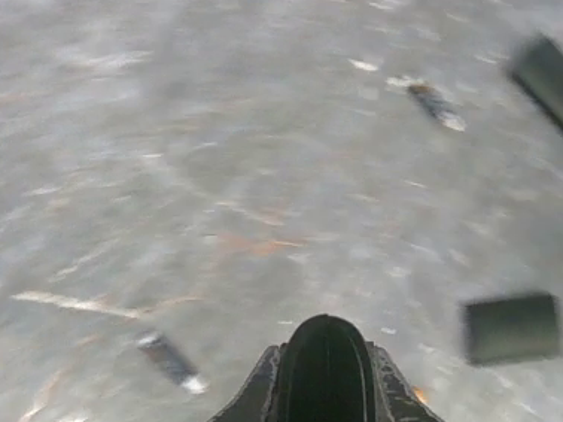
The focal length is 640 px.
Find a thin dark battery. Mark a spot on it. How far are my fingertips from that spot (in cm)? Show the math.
Where the fingertips would meet: at (328, 362), depth ~ 14.9 cm
Thin dark battery: at (158, 348), depth ~ 34.8 cm
Forward = object depth - fingertip depth = 34.8 - 14.9 = 19.9 cm
Right of the fingertips ~ -9.5 cm
Down from the fingertips ~ 1.9 cm
Total distance = sqrt(forward**2 + right**2 + down**2) = sqrt(19.9**2 + (-9.5)**2 + 1.9**2) = 22.1 cm
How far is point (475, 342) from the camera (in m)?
0.396
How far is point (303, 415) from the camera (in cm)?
10.4
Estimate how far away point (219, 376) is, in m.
0.360
